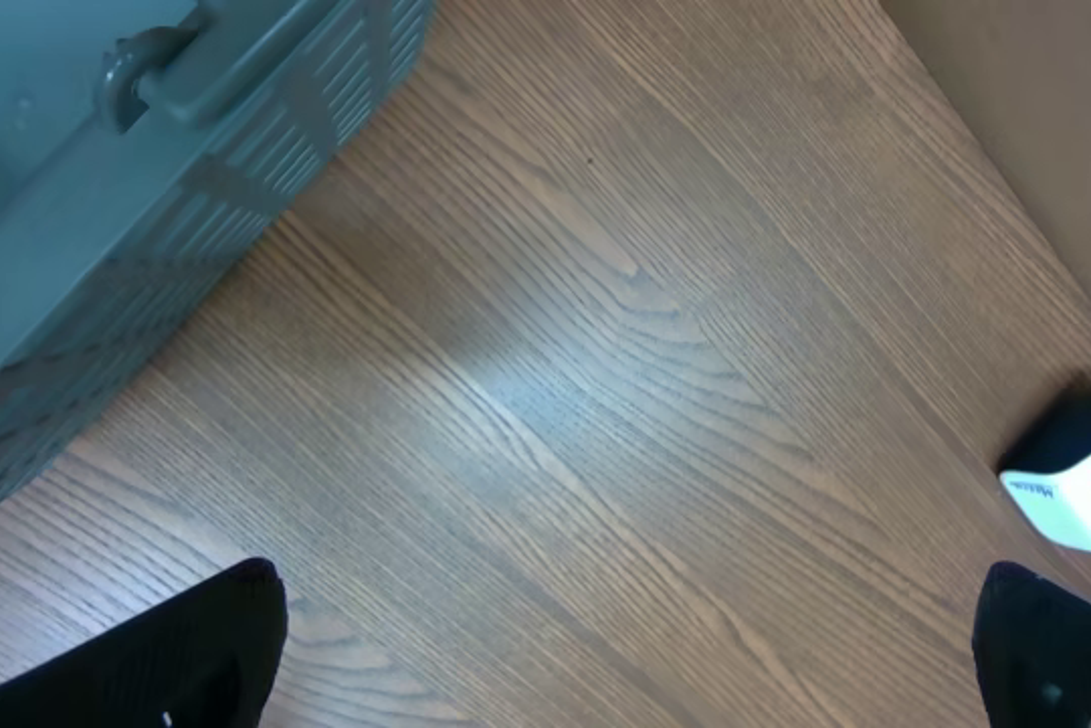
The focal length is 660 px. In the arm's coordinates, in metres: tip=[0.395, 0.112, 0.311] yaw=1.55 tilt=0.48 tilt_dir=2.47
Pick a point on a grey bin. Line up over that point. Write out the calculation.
Grey bin: at (148, 150)
Where the gripper would land: (463, 378)
Gap right in the picture ≈ -0.071 m
Gap up in the picture ≈ 0.070 m
Picture right, in the arm's axes = (cos(yaw), sin(yaw)) = (cos(1.55), sin(1.55)) = (0.021, 1.000)
Picture up, in the arm's axes = (-sin(yaw), cos(yaw)) = (-1.000, 0.021)
Move = gap right × picture right + gap up × picture up = -0.071 × (0.021, 1.000) + 0.070 × (-1.000, 0.021) = (-0.071, -0.070) m
Target = tip + move = (0.395, 0.112) + (-0.071, -0.070) = (0.324, 0.042) m
Distance to move = √((-0.071)² + (-0.070)²) = 0.100 m
Lined up before moving (within 0.02 m)? 0.100 ≥ 0.02, so no
